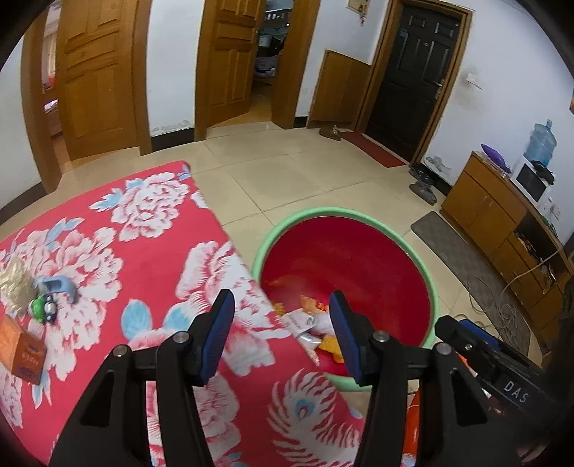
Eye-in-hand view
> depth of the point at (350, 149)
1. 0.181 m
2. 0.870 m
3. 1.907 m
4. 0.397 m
3. 1.907 m
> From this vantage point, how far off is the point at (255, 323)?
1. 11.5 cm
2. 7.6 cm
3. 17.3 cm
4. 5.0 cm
3. 17.3 cm
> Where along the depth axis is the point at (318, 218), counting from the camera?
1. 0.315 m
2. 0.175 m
1. 0.315 m
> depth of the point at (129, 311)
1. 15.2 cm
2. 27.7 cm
1. 15.2 cm
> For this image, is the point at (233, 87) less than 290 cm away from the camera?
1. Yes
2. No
1. Yes
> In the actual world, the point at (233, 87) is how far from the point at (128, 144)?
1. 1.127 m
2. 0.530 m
1. 1.127 m
